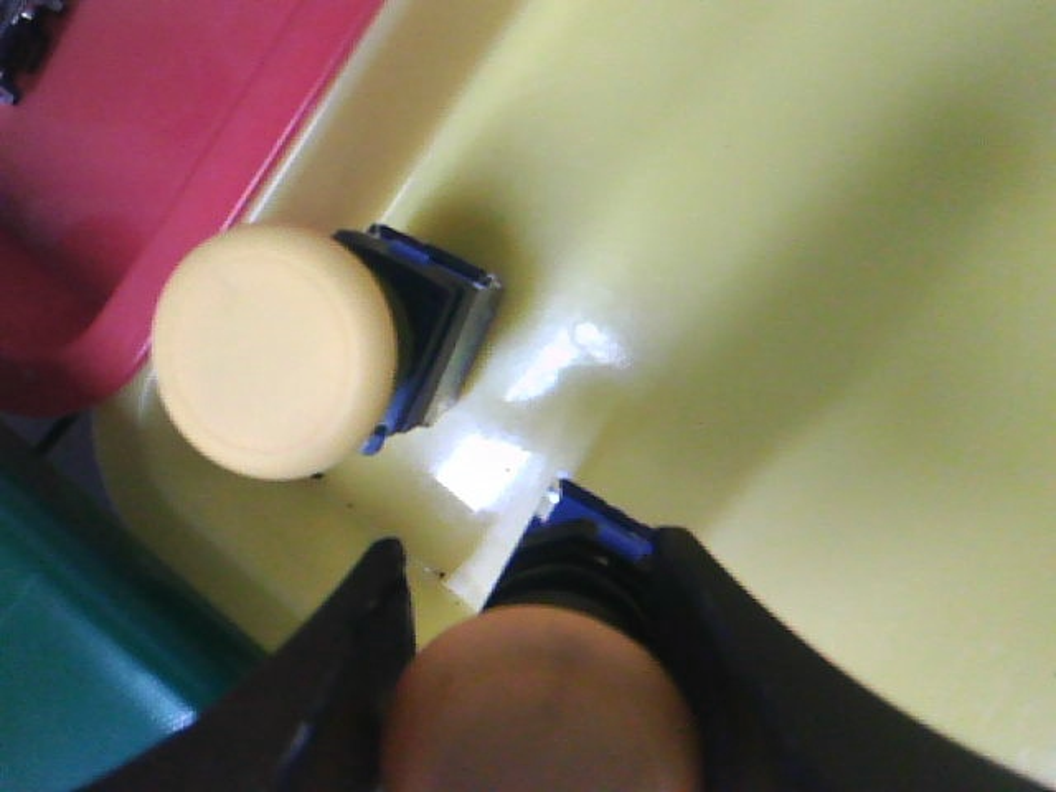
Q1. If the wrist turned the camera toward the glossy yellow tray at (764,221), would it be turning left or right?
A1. right

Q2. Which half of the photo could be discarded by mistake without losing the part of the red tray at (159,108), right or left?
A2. right

